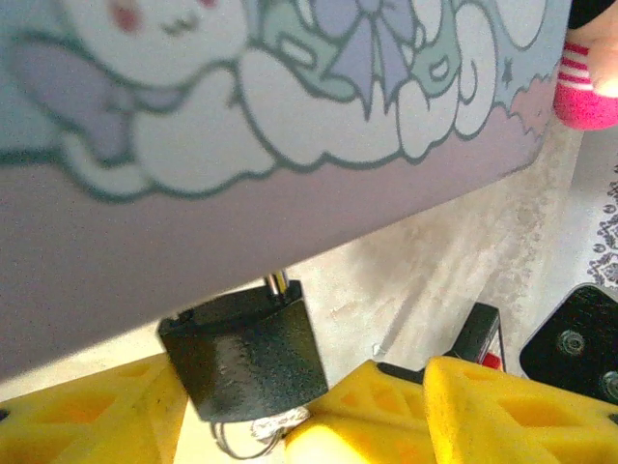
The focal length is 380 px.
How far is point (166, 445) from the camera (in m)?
0.082
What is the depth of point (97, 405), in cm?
7.2
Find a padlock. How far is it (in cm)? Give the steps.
Position in the image: (246, 353)
Endpoints: (182, 382), (313, 330)
Apparent span = sqrt((313 - 182)^2 + (382 - 330)^2) = 141 px
Real span ≈ 2.9 cm
Distance from the camera = focal length * real span / apparent span = 380 * 2.9 / 141 = 7.8 cm
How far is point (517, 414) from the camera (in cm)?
7.2
